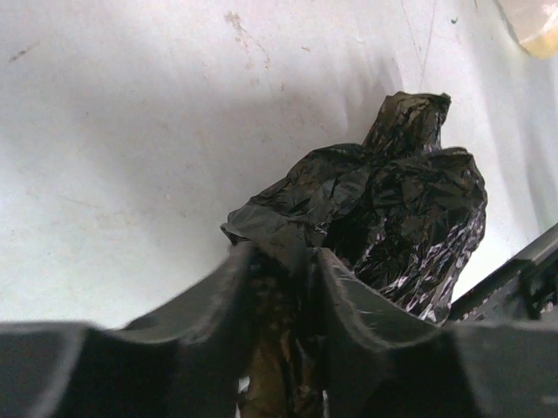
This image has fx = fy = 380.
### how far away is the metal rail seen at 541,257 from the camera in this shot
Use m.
Depth: 0.410 metres.

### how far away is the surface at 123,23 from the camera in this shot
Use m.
Depth: 0.208 metres.

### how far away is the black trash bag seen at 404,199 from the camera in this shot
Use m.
Depth: 0.219 metres.

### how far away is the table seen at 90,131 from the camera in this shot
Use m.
Depth: 0.198 metres.

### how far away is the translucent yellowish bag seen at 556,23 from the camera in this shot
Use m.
Depth: 0.366 metres.

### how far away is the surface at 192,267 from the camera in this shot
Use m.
Depth: 0.223 metres.

